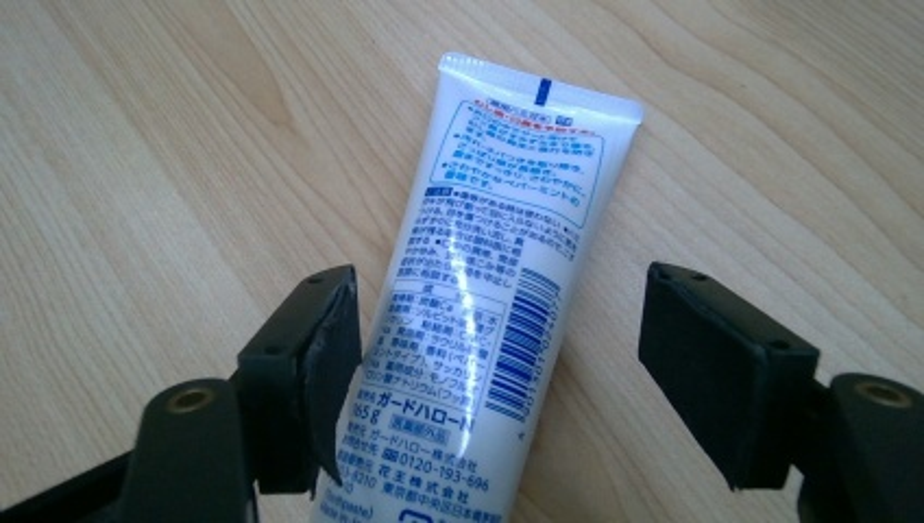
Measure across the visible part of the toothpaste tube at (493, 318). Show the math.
Real span: about 4.2 cm
Endpoints: (383, 286), (559, 337)
Span in pixels = sqrt((559 - 383)^2 + (337 - 286)^2) = 183 px
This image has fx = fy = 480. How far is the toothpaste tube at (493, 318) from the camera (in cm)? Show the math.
Distance from the camera = focal length * real span / span in pixels = 480 * 4.2 / 183 = 11.0 cm
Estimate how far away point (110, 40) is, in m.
0.158
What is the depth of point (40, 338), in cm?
13.3
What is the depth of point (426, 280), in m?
0.104
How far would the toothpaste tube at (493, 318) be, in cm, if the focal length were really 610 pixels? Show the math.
Distance from the camera = focal length * real span / span in pixels = 610 * 4.2 / 183 = 14.0 cm
